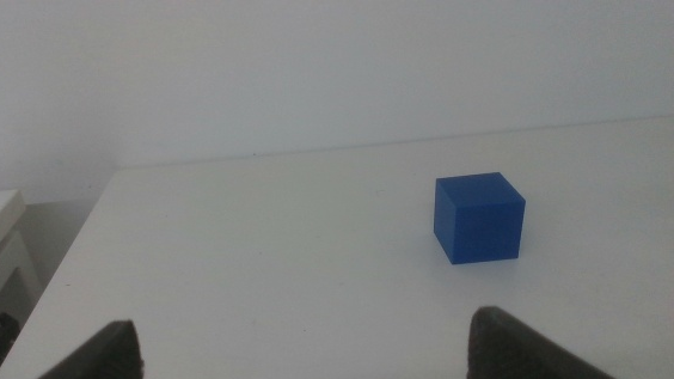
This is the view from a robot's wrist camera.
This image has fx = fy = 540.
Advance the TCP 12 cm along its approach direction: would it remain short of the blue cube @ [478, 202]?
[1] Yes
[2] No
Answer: [1]
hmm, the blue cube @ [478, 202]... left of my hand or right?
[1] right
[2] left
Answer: [1]
